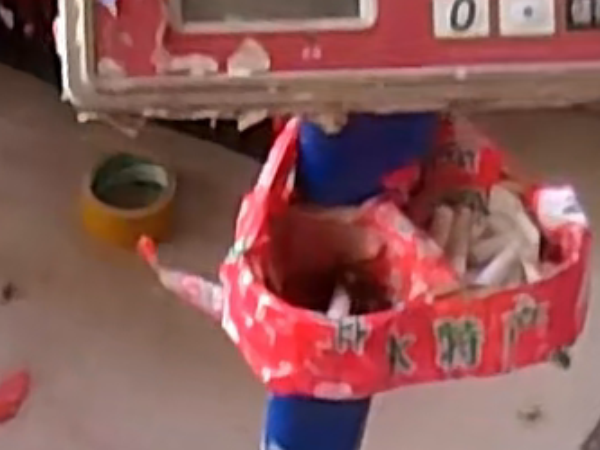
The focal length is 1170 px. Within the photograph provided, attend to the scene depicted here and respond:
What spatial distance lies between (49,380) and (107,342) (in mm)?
58

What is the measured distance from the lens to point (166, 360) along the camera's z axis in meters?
0.982

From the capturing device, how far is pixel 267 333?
0.471 m

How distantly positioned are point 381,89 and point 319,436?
12.38 inches

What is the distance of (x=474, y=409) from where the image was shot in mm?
1015

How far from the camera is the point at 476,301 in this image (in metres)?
0.471

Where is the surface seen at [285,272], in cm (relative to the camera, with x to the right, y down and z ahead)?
(-0.6, 2.1, 51.1)

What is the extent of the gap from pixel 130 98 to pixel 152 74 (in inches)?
0.43

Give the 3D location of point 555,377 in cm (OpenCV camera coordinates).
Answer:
(21.9, 13.1, 103.2)

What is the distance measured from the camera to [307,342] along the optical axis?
18.30 inches

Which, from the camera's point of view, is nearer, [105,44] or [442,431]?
[105,44]

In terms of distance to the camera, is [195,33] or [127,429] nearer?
[195,33]

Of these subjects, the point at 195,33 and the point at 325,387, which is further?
the point at 325,387

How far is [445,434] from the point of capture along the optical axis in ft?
3.267

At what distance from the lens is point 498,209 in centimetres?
53.6

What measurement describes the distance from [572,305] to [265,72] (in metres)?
0.174

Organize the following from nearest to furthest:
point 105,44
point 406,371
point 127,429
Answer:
point 105,44, point 406,371, point 127,429

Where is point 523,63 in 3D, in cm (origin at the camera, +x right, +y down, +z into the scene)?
(7.7, -5.6, 41.3)

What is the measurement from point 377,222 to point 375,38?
0.426 feet

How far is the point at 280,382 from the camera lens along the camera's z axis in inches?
18.80

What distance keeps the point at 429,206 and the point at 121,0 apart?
20.0 cm

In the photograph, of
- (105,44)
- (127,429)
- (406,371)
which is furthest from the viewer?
(127,429)

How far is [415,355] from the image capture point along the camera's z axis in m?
0.473
